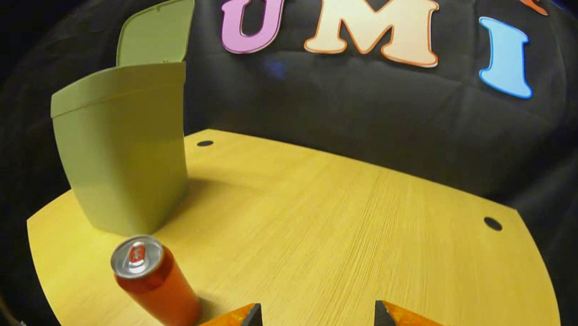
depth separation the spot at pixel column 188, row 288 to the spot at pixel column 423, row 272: 6.4 cm.
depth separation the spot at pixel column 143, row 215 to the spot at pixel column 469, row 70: 11.4 cm.
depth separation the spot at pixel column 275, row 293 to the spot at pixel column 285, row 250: 6.8 cm.
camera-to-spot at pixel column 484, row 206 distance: 41.5 cm.
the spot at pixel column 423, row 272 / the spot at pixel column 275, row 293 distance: 20.9 cm.
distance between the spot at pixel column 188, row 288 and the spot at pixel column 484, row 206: 64.6 cm.
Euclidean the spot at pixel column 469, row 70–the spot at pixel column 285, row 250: 62.2 cm.
